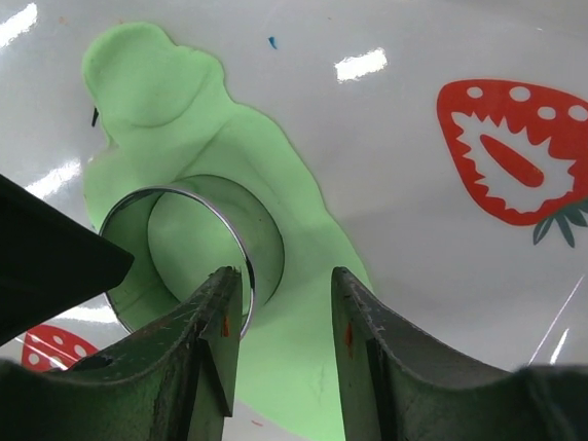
Depth of the spot at (416, 57) from the viewer, in cm? Return JSON.
Answer: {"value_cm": 15.2}
What's the depth of the spot at (316, 330) in this frame, in cm? Return JSON.
Answer: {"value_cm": 19.4}
Is the spot at (10, 200) farther from the camera than the spot at (245, 230)? Return JSON.
Answer: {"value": false}
Distance of the spot at (230, 387) relative to the spot at (416, 57), in cm? Return JSON.
Answer: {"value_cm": 12.2}
